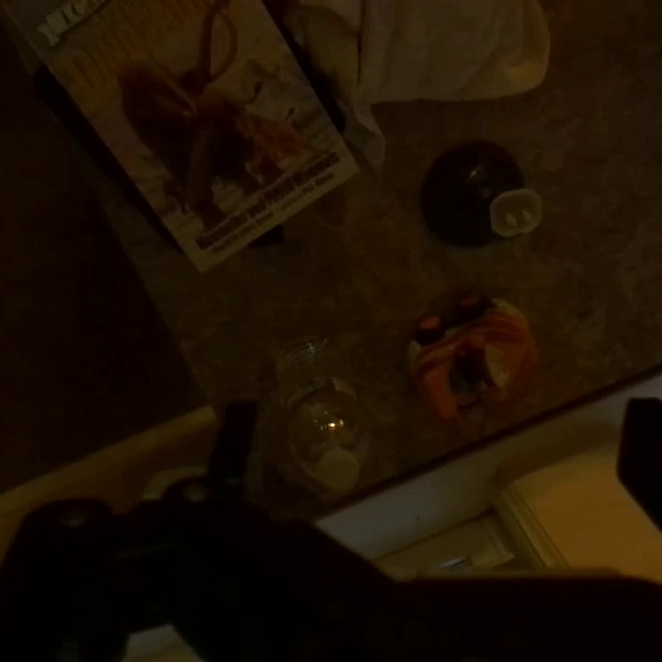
[request] Imagine someone sliding the orange toy over to the magazine. Right or left, in the image?
[reply] left
[request] The white cloth @ x=397, y=49 stays where it is. Does the magazine need to be moved left or right to reach it?
[reply] right
[request] Image question: is the orange toy up or down from the magazine?
[reply] down
[request] Is the orange toy narrow enough for a parallel gripper with a 7 cm stroke? Reply YES or NO.
[reply] NO
[request] The white cloth @ x=397, y=49 is the goal: which vertical direction on screen gets the orange toy there?
[reply] up
